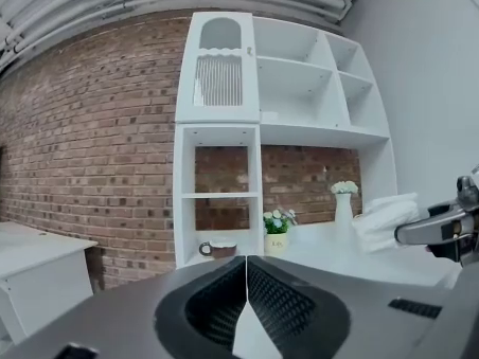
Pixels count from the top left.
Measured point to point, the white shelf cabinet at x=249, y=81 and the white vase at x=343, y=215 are 73.4 cm apart.
